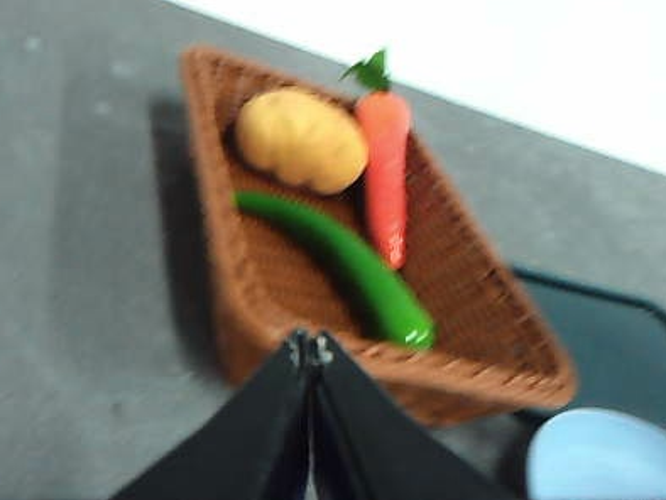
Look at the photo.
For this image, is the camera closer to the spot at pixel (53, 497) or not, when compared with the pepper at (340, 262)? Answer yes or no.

Yes.

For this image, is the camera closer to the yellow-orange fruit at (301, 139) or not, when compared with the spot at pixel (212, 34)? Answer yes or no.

Yes.

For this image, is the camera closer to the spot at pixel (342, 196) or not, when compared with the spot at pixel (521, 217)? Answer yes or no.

Yes.

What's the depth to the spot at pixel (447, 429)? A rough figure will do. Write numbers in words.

Four hundred twenty-one millimetres.

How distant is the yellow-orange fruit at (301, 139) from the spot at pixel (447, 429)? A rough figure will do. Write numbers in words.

Two hundred millimetres.

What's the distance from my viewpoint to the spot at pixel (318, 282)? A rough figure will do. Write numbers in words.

Four hundred fifty-two millimetres.

